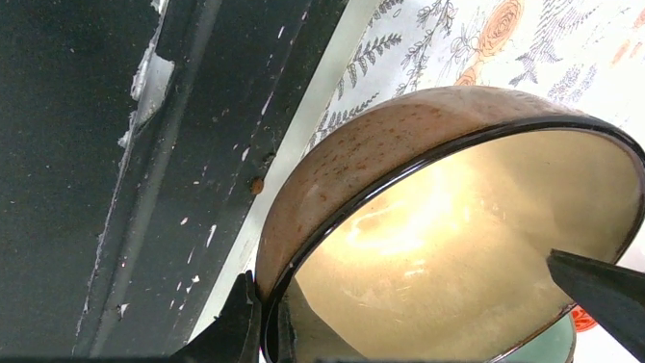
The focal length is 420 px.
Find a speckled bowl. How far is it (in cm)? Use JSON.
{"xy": [502, 178], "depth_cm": 15.5}
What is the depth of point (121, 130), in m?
0.151
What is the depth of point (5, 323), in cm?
17.3
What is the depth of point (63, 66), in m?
0.126
